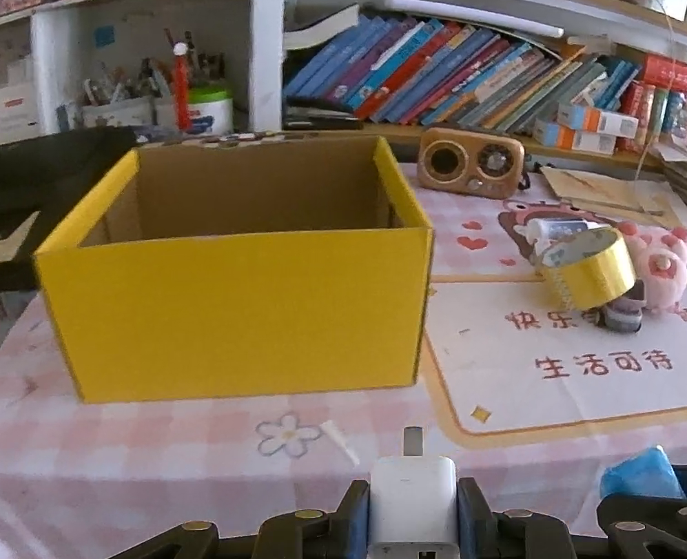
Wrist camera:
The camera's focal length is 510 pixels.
The white charger near [414, 511] and the yellow box near [237, 298]: distance? Give it in centimetres. No need to be exact.
20cm
The spot at pixel [302, 45] and the spot at pixel [397, 39]: distance? Give it in centimetres. No need to be exact.
16cm
The spot at pixel [260, 266] and the spot at pixel [570, 488]: distance? Give it in centimetres. No need to be exact.
24cm
The spot at pixel [221, 477] and the spot at pixel [149, 482]: distance? Give it in centimetres. No need to be exact.
5cm
Which object, the white charger near [414, 511] or the spot at pixel [267, 427], has more distance to the camera?
the spot at pixel [267, 427]
Tell me how much more distant the spot at pixel [302, 45] is than the yellow box near [237, 298]. Give it in centimetres. No need to be exact.
44cm
